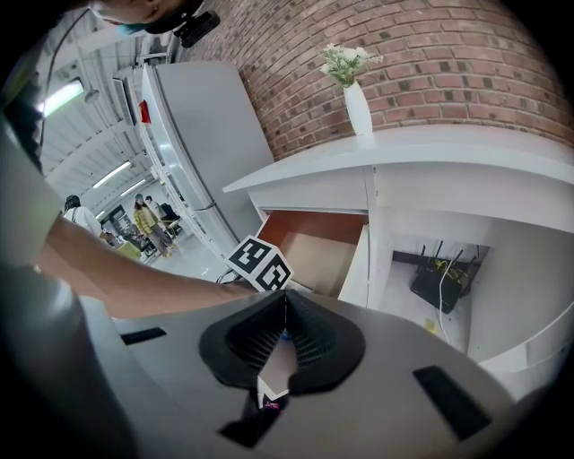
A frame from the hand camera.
How far does the camera sit from pixel (191, 140)? Answer in inches. Roughly is fine.
roughly 19 inches
distance from camera to pixel (230, 151)? Answer in inches. Roughly is fine.
roughly 26 inches
Between pixel (261, 189) and pixel (230, 151), what's the distance? Answer in inches. Roughly is fine.
roughly 21 inches
Tell me which of pixel (381, 176) and pixel (261, 189) sits nearer to the lens.
pixel (381, 176)
Pixel (331, 287) — depth? Answer in inches. Roughly is fine.
roughly 11 inches
